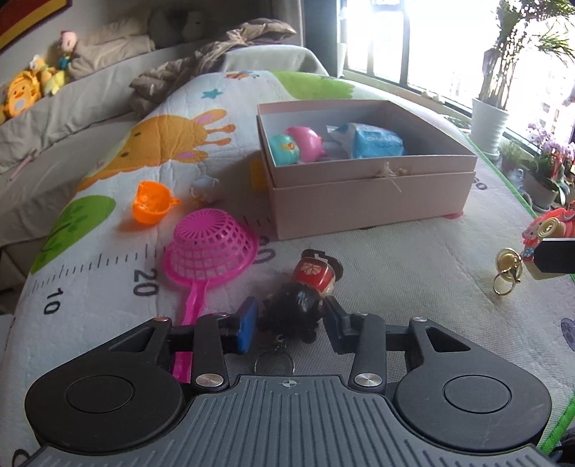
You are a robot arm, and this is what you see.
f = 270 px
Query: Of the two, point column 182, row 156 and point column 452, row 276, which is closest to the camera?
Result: point column 452, row 276
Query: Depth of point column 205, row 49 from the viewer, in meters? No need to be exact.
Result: around 0.71 m
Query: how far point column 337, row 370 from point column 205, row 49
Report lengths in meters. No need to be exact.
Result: around 0.96 m
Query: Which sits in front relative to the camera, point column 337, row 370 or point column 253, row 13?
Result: point column 337, row 370
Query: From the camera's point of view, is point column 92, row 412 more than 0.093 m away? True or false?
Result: false
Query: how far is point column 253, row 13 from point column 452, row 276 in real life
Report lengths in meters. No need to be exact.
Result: around 1.39 m
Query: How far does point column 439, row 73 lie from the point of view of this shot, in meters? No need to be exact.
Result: around 2.01 m
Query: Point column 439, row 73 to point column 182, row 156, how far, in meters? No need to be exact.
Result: around 2.79 m
